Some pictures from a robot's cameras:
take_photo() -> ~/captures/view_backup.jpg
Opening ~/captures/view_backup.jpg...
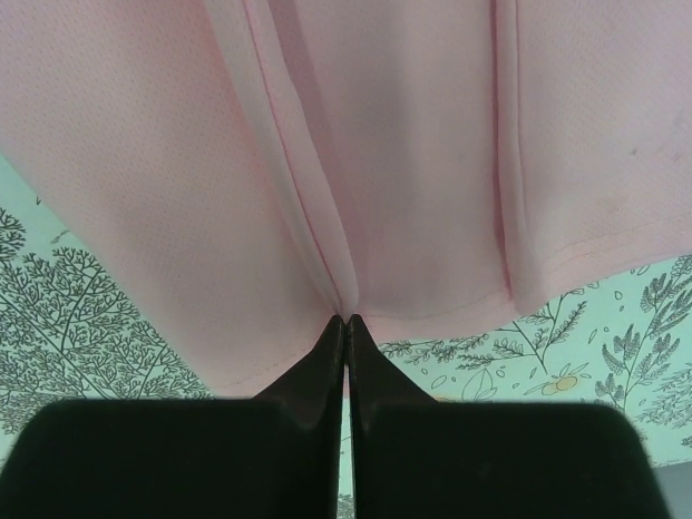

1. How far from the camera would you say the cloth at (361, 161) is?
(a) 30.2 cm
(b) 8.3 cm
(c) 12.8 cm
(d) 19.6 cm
(c)
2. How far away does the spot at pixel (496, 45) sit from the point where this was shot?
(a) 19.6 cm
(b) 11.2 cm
(b)
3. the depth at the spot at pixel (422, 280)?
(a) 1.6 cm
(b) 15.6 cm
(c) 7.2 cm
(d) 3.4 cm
(b)
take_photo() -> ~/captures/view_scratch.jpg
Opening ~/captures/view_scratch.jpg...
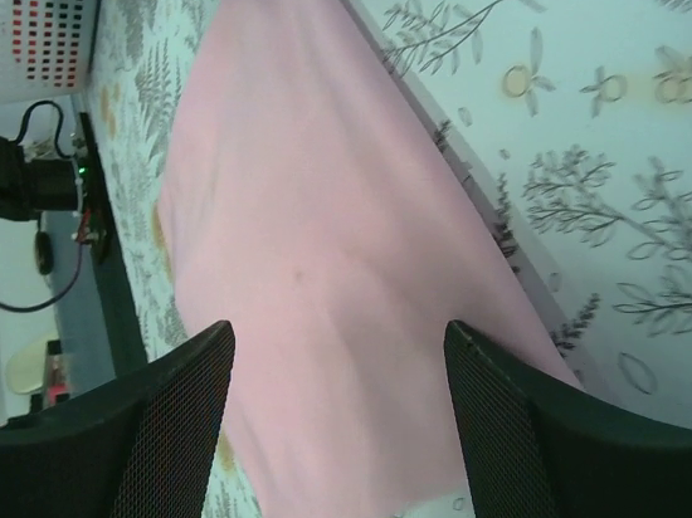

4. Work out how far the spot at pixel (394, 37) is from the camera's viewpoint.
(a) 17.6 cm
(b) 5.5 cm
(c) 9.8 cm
(a)
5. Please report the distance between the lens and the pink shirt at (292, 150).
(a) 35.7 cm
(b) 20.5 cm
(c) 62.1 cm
(b)
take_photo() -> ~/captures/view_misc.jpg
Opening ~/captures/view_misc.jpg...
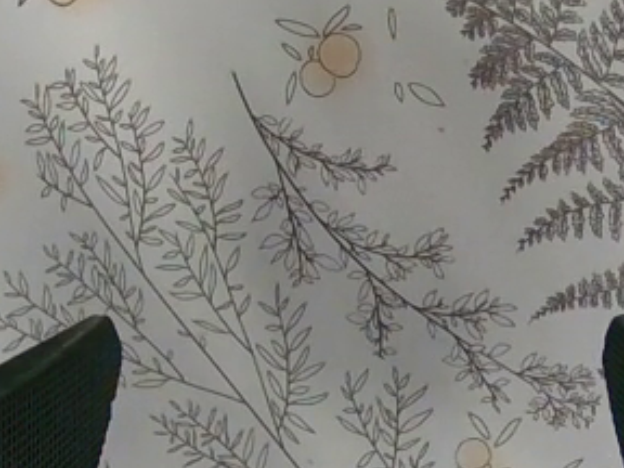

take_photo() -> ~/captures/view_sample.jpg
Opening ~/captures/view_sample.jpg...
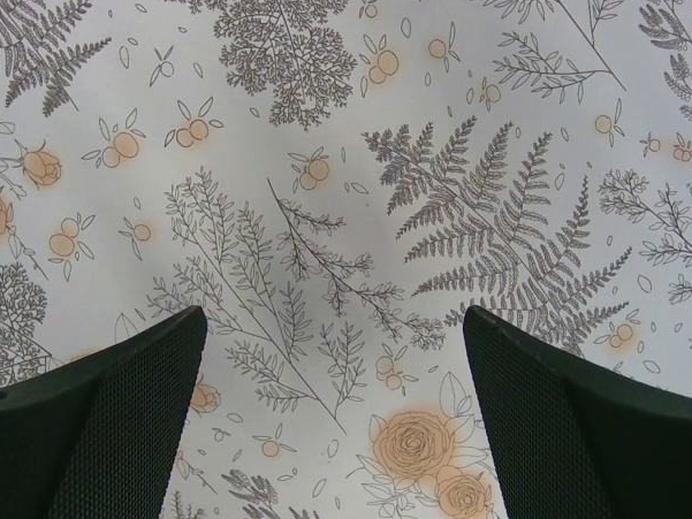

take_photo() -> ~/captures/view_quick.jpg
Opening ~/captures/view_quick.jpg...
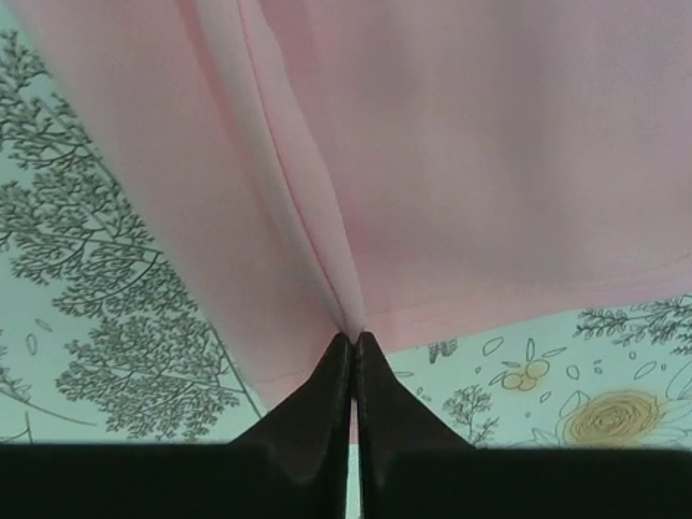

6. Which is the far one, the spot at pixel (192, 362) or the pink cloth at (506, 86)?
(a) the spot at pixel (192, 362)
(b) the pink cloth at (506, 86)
(a)
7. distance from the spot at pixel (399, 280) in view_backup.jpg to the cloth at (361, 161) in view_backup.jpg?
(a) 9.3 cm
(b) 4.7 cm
(b)
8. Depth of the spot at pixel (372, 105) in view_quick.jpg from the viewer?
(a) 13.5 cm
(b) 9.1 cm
(a)
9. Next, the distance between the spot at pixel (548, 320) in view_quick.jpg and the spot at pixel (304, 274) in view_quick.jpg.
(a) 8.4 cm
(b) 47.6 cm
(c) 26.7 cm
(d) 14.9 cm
(a)
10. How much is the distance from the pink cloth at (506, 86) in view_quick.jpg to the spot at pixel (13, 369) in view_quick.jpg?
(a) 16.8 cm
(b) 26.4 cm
(a)
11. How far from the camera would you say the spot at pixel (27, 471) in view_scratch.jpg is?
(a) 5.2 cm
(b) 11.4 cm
(a)
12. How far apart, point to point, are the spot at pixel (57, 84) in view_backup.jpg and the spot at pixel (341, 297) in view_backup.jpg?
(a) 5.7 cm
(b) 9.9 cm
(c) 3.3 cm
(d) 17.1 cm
(b)
